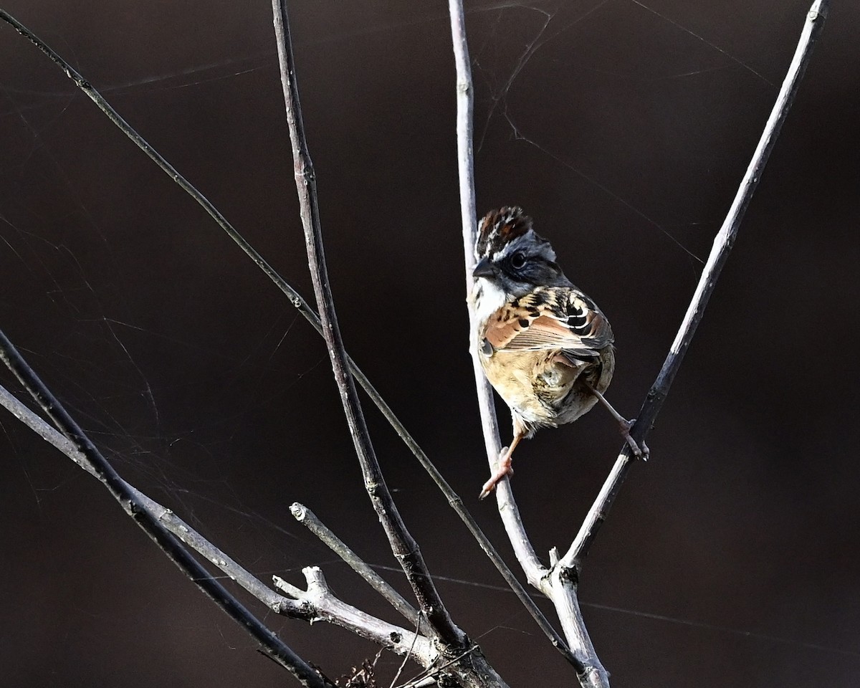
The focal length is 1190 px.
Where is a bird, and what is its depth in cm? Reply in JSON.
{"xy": [537, 332], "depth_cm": 51.7}
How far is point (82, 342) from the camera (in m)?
0.61
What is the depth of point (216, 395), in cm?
65.7
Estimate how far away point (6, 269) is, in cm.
61.8
